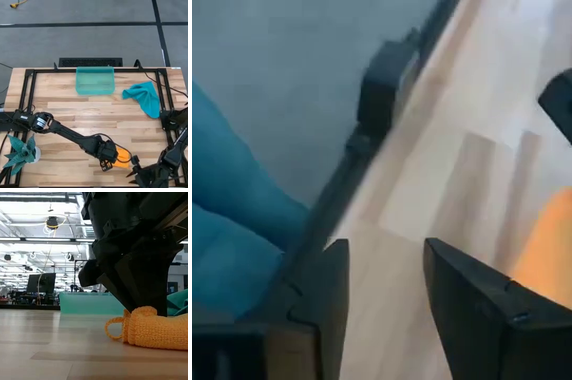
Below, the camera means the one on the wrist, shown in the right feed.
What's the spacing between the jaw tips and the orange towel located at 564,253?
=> roughly 16.3 cm
